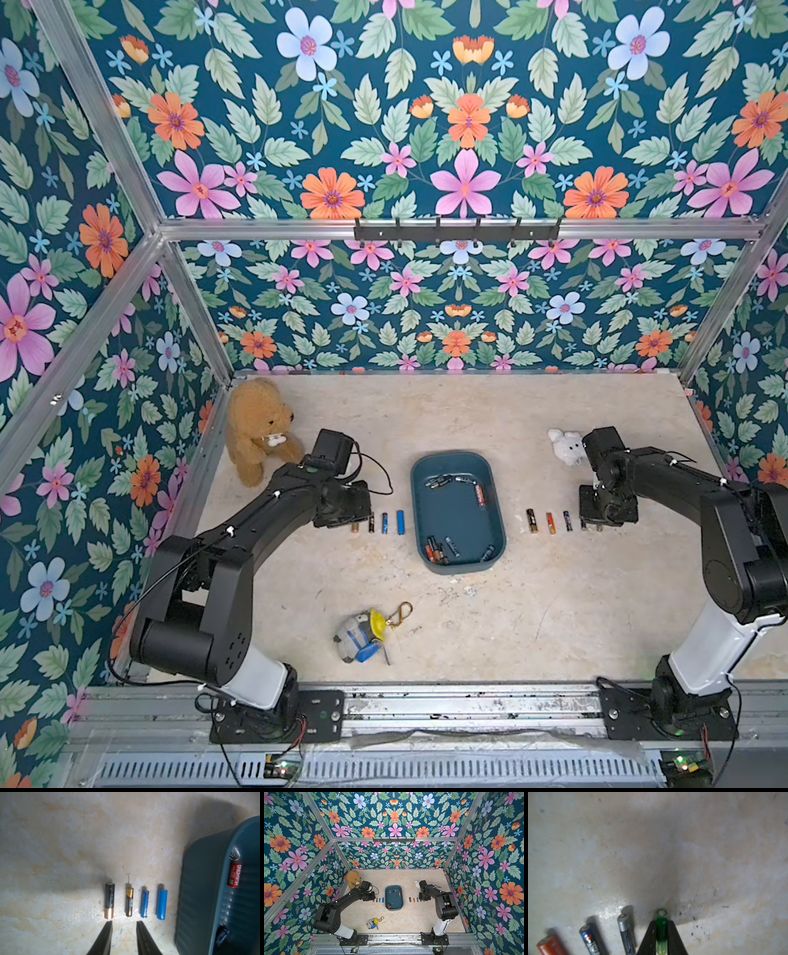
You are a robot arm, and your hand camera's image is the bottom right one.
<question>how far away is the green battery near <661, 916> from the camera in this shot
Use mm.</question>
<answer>The green battery near <661, 916> sits about 86 millimetres away.</answer>
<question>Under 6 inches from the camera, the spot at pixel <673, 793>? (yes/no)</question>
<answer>Yes.</answer>
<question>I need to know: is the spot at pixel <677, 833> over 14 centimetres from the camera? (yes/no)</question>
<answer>No.</answer>
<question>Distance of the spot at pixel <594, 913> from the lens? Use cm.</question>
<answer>Somewhere near 9 centimetres.</answer>
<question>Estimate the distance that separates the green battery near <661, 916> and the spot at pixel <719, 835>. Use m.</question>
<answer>roughly 0.08 metres</answer>
